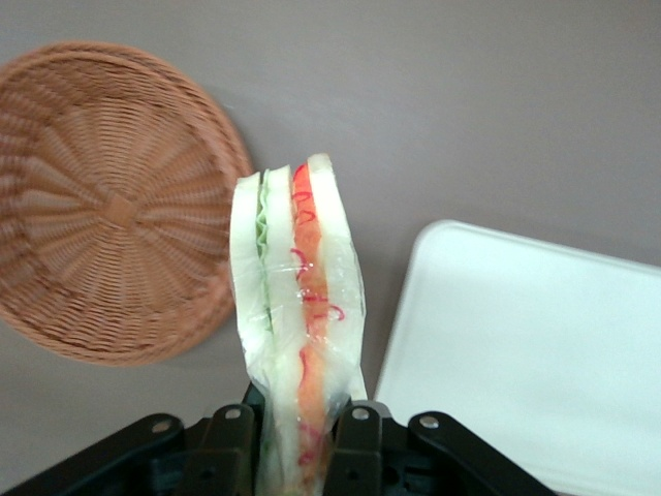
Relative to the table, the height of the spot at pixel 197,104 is 6.0 centimeters.
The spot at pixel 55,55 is 5.6 centimeters above the table.
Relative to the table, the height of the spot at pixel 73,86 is 2.9 centimeters.
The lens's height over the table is 41.0 centimeters.
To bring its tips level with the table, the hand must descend 25.8 centimeters.
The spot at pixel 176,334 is 4.7 centimeters above the table.
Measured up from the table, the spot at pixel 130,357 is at 5.4 centimeters.
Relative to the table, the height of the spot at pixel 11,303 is 4.6 centimeters.
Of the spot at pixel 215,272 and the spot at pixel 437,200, the spot at pixel 215,272 is higher.
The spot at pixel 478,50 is 0.0 centimeters above the table.
